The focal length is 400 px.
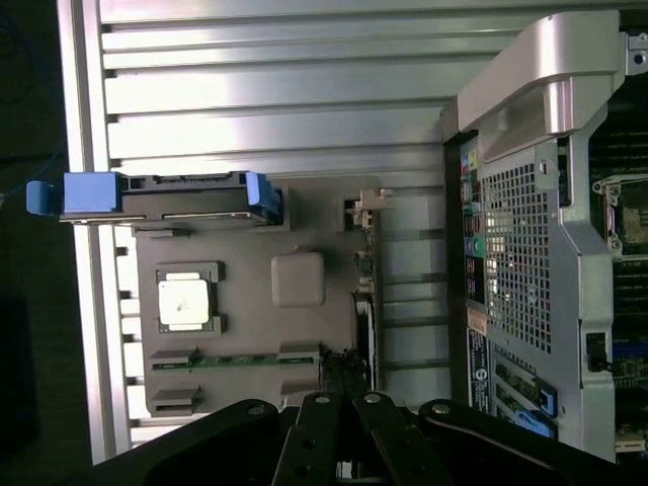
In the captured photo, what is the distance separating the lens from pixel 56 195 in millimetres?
204

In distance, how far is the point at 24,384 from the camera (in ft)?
3.982

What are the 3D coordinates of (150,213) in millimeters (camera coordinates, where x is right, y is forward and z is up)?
(-89, 204, 18)

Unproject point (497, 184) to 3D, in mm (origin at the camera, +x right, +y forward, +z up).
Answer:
(123, 280, 44)

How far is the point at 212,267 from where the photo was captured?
1.129ft

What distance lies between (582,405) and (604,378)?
0.018m

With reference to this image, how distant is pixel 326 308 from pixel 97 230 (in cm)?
22.0

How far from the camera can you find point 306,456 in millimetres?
80

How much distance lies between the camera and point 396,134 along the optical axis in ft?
1.173

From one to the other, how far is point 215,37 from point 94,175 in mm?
218

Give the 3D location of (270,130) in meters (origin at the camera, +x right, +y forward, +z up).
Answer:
(-0.047, 0.357, 0.105)

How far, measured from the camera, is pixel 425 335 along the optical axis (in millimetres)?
367

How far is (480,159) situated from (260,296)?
0.215 metres

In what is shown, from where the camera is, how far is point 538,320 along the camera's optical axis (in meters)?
0.238

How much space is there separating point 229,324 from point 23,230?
1.198m

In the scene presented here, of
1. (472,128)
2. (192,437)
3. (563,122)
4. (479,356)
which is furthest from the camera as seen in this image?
(479,356)

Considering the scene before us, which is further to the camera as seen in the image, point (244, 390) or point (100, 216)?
point (244, 390)

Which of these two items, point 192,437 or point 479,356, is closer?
point 192,437

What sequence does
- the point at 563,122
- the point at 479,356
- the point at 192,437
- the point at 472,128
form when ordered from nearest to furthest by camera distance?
the point at 192,437 → the point at 563,122 → the point at 472,128 → the point at 479,356

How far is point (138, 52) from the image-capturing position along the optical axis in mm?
355

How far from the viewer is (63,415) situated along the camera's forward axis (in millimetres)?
1216

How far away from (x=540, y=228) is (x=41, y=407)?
58.62 inches

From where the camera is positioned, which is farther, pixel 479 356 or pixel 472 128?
pixel 479 356
